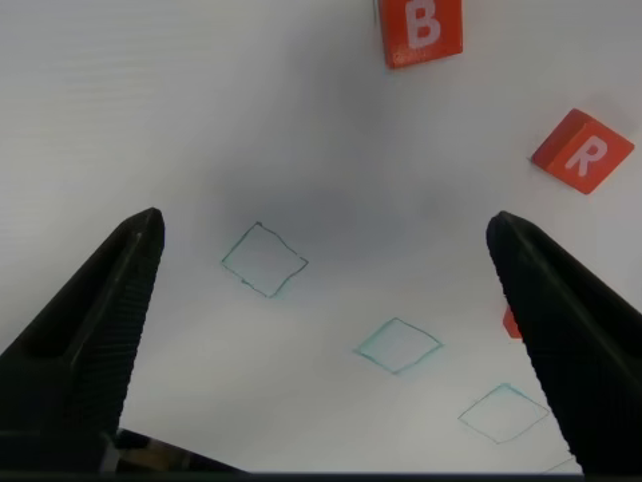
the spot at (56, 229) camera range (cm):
23.0
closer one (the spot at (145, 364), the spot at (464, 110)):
spot at (464, 110)
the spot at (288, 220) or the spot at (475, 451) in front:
spot at (288, 220)
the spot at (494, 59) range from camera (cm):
19.9
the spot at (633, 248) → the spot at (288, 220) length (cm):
20.0
